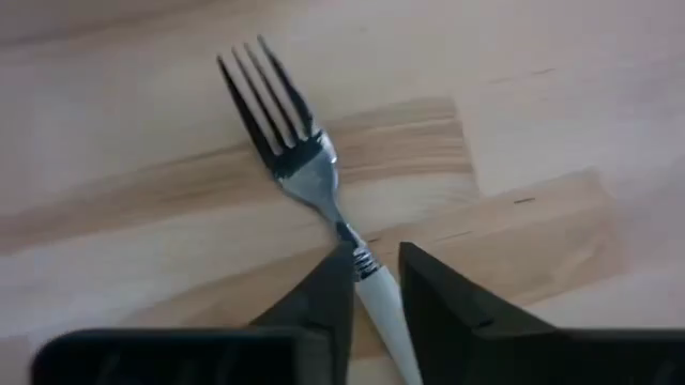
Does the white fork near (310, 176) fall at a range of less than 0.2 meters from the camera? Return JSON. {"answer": true}
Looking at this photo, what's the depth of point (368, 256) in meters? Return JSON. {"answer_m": 0.121}
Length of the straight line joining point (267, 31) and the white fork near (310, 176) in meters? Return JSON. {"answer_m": 0.057}
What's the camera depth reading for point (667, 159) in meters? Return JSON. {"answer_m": 0.139}
